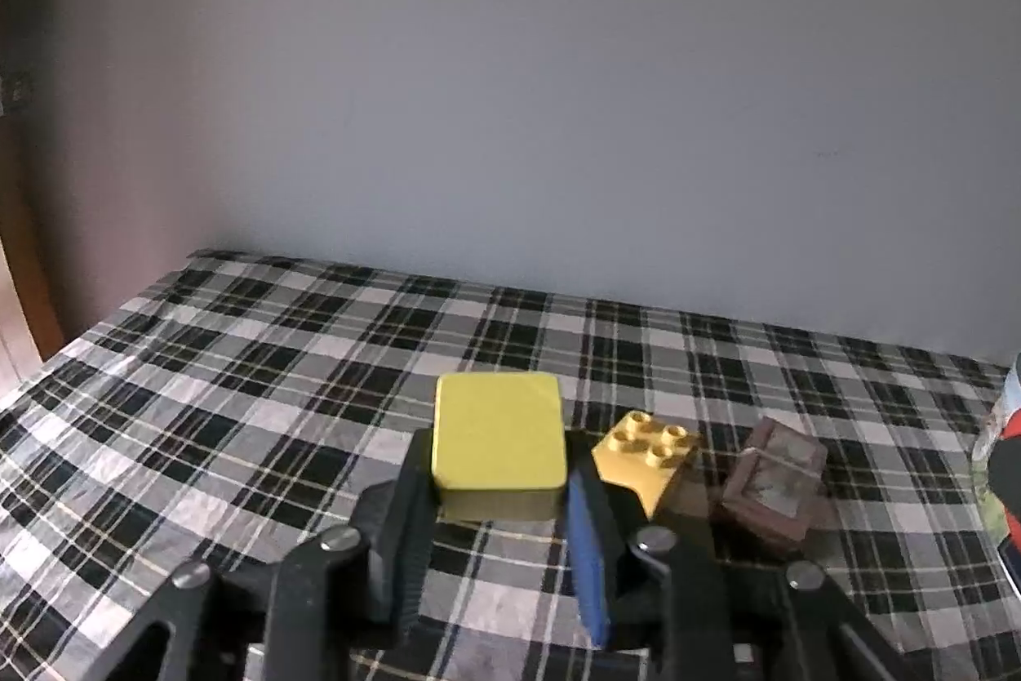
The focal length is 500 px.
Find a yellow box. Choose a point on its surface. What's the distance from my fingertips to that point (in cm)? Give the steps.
Where the fingertips would meet: at (496, 448), depth: about 13.1 cm
Yellow box: at (496, 448), depth: about 10.5 cm
Forward = object depth - fingertip depth = 10.5 - 13.1 = -2.6 cm
Right of the fingertips: about 0.0 cm
Down from the fingertips: about -0.7 cm
Total distance = sqrt(forward^2 + right^2 + down^2) = sqrt((-2.6)^2 + 0.0^2 + (-0.7)^2) = 2.7 cm
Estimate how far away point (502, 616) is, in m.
0.156
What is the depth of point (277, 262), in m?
0.398
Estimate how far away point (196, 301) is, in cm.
34.0
